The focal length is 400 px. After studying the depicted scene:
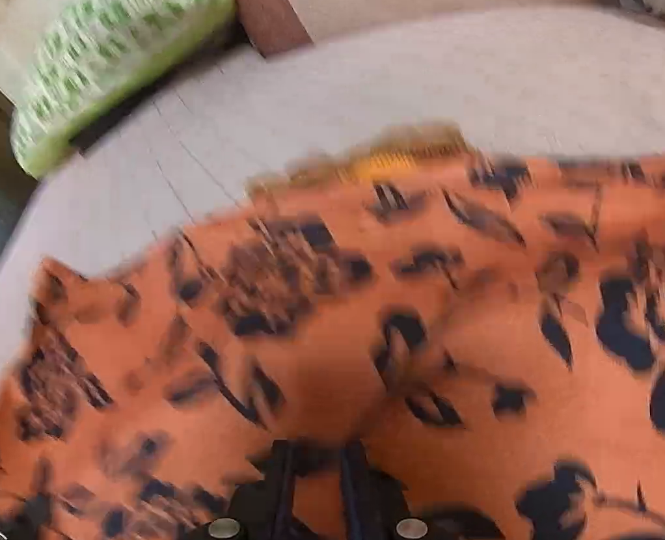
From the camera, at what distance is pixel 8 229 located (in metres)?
0.869

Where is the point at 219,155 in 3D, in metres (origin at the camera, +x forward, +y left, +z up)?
(0.351, 0.101, 0.108)

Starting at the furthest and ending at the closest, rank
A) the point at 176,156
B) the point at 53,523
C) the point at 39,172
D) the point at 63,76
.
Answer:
the point at 39,172 > the point at 63,76 > the point at 176,156 > the point at 53,523

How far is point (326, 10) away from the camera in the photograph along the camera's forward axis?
447 millimetres

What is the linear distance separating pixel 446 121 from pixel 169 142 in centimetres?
32.8

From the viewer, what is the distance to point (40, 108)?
0.490 meters

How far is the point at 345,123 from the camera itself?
295mm

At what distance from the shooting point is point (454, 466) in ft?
0.359

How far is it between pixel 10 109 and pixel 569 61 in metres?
1.338

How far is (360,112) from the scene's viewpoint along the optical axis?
0.978 ft

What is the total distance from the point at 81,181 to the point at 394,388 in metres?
0.598

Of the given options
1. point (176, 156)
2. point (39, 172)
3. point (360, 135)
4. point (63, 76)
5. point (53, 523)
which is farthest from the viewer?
point (39, 172)

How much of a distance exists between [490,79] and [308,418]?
275 mm

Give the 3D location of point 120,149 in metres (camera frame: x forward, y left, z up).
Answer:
(0.511, 0.301, 0.190)

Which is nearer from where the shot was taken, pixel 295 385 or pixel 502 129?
pixel 295 385

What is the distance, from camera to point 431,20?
15.76 inches

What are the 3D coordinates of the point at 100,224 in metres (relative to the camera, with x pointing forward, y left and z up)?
(0.386, 0.250, 0.060)

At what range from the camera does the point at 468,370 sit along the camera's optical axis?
12.8 centimetres

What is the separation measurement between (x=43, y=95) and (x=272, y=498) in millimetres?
687

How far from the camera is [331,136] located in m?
0.290

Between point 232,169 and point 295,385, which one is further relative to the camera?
point 232,169

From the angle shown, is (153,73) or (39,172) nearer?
(153,73)

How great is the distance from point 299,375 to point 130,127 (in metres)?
0.569
